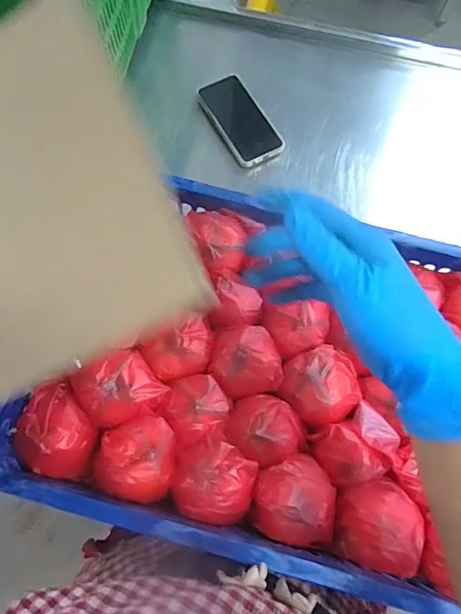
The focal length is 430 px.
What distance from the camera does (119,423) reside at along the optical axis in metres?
0.407

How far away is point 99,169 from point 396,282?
1.355 ft

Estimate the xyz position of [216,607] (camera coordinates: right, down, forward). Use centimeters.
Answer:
(-0.8, 18.2, 26.3)

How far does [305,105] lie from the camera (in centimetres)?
71.8

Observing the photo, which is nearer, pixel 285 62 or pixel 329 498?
pixel 329 498

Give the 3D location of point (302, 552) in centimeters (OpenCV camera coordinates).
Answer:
(6.3, 21.4, 37.8)

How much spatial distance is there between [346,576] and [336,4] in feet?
7.229

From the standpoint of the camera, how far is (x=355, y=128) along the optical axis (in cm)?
70.2

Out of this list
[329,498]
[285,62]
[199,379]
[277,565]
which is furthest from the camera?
[285,62]

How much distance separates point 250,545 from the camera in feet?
1.152

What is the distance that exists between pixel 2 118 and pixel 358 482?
0.468m

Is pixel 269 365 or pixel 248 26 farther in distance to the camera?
pixel 248 26

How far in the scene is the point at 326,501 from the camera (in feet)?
1.267

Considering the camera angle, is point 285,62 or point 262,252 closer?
point 262,252

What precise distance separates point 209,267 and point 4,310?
0.746 feet

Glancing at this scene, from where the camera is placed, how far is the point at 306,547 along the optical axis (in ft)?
1.244

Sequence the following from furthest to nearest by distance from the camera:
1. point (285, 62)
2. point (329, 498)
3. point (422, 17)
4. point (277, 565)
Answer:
point (422, 17) > point (285, 62) > point (329, 498) > point (277, 565)

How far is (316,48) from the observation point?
0.772 metres

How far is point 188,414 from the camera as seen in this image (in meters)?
0.410

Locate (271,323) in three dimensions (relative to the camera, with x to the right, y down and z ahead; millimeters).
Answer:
(42, 17, 453)

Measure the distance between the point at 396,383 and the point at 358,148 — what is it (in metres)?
0.544

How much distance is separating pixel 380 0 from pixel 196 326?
2.049 m

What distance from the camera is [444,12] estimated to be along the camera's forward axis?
5.850 feet
